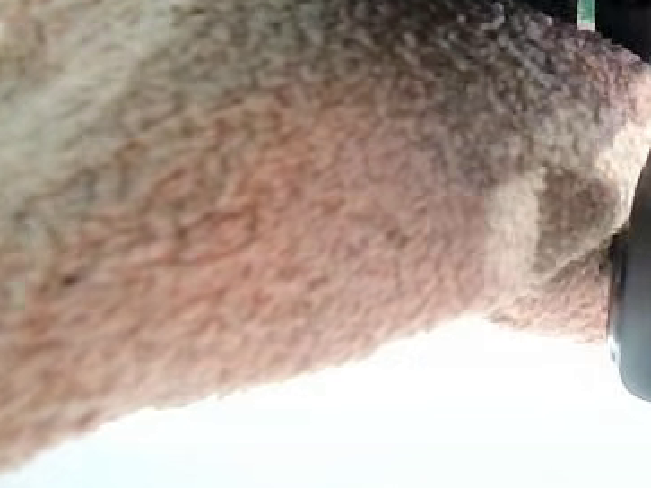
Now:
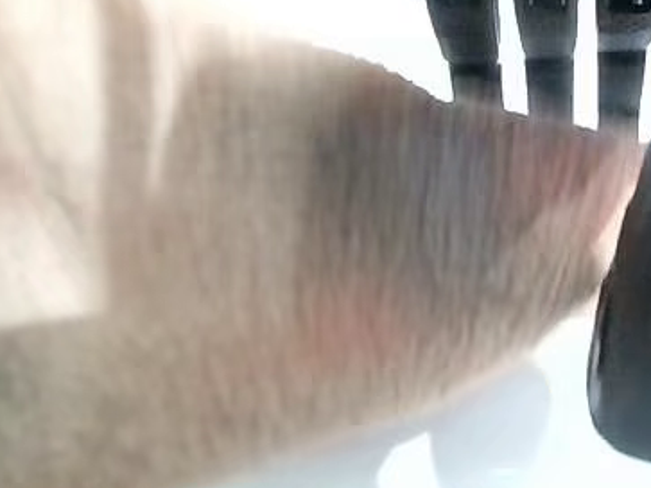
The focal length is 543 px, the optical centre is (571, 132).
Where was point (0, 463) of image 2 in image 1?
out of view
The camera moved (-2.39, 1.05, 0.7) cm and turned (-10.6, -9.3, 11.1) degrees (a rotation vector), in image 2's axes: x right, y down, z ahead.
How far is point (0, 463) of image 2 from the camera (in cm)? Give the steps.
In image 1: out of view, so can't triangulate
Estimated depth ≈ 9.0 cm
